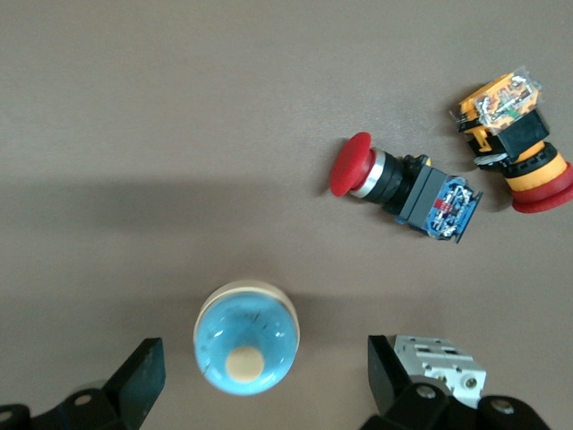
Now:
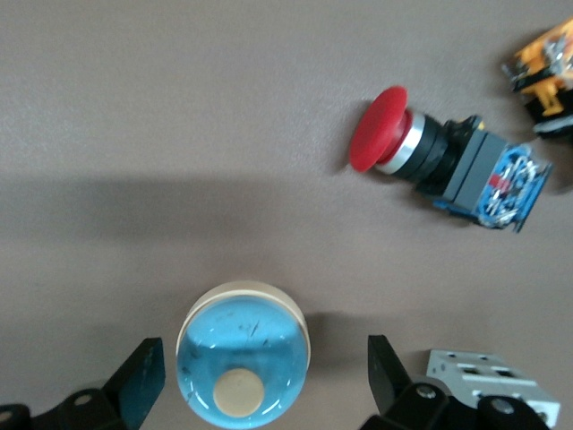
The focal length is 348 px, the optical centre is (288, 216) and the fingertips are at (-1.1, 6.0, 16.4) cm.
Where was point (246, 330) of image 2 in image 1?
[250, 318]
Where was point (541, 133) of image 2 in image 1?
[479, 165]
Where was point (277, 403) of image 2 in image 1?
[274, 372]
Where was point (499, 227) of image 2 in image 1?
[443, 239]
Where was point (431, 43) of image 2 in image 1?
[394, 94]
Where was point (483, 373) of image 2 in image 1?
[434, 351]
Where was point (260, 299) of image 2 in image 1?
[260, 295]
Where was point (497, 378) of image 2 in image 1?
[443, 355]
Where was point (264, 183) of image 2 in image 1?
[263, 203]
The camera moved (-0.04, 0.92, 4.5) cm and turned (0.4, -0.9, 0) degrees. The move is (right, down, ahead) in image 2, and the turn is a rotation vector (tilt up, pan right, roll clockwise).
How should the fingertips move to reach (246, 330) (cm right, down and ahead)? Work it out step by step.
Match in image 1: (250, 318)
Lens distortion: small
Without the rotation = (250, 318) rotated by (-0.4, 0.9, 0) degrees = (255, 320)
Parallax in y = 320 - 330 = -10 px
Pixels from centre = 320 - 216 = 104 px
Depth = (focal length * move down - pixels from centre * move ahead) / parallax = (348 * 0.92 - 104 * 4.5) / (-10) = (320.16 - 468) / (-10) = -147.84 / (-10) = 14.8 cm
Right of the camera = (x - centre x) * depth / focal length = (246 - 288) * 14.8 / 348 = -1.8 cm
Down from the camera = (y - centre y) * depth / focal length = (330 - 216) * 14.8 / 348 = 4.8 cm
From the fingertips = (right, down, depth) - fingertips = (-1.8, 4.8, 14.8) - (-1.1, 6.0, 16.4) = (-0.7, -1.2, -1.6) cm
Would closing now pinch that exact spot? maybe
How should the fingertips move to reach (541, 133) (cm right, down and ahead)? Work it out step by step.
Match in image 1: (479, 165)
Lens distortion: small
Without the rotation = (479, 165) rotated by (-0.4, 0.9, 0) degrees = (486, 167)
Parallax in x = 486 - 541 = -55 px
Pixels from centre = 486 - 288 = 198 px
Depth = (focal length * move right - pixels from centre * move ahead) / parallax = (348 * (-0.04) - 198 * 4.5) / (-55) = (-13.92 - 891) / (-55) = -904.92 / (-55) = 16.5 cm
Right of the camera ~ 12.2 cm
Down from the camera ~ -4.0 cm
From the fingertips = (right, down, depth) - fingertips = (12.2, -4.0, 16.5) - (-1.1, 6.0, 16.4) = (13.3, -10.0, 0.1) cm
Would closing now pinch that exact spot? no
